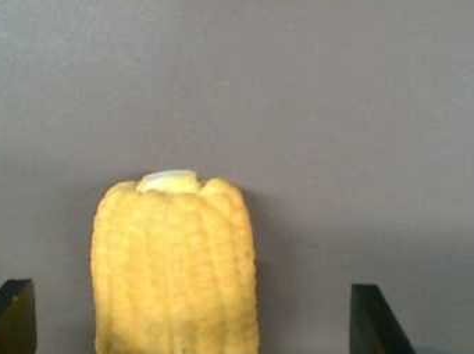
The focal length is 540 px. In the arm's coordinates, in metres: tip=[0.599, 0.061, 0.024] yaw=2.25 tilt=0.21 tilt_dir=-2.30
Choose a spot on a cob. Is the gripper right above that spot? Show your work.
Cob: pixel (174, 300)
Where the gripper would land: (197, 296)
Offset right in the picture ≈ -0.005 m
Offset up in the picture ≈ 0.003 m
Picture right, in the arm's axes = (cos(yaw), sin(yaw)) = (cos(2.25), sin(2.25)) = (-0.628, 0.778)
Picture up, in the arm's axes = (-sin(yaw), cos(yaw)) = (-0.778, -0.628)
Move = offset right × picture right + offset up × picture up = -0.005 × (-0.628, 0.778) + 0.003 × (-0.778, -0.628) = (0.001, -0.006) m
Target = tip + move = (0.599, 0.061) + (0.001, -0.006) = (0.600, 0.055) m
Distance to move = √(0.001² + (-0.006)²) = 0.006 m
Lined up (within 0.02 m)? 0.006 < 0.02, so yes
